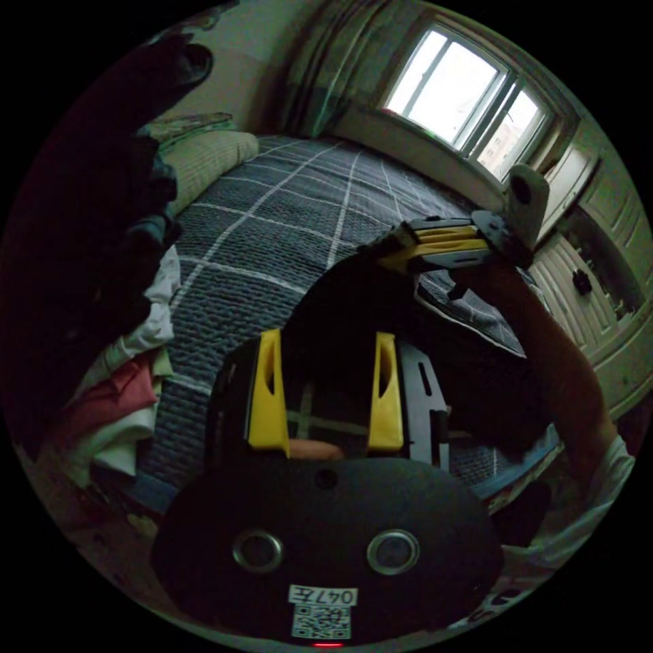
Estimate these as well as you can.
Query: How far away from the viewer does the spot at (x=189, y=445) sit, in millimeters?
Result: 213 mm
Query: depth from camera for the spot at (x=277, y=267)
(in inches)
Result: 17.3 in
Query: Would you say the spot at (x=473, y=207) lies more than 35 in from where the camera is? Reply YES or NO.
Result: YES
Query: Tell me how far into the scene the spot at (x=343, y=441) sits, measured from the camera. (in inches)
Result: 11.7 in
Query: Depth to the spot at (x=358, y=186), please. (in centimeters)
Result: 92.7 cm
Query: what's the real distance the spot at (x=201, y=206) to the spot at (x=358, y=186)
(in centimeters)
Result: 87.4 cm
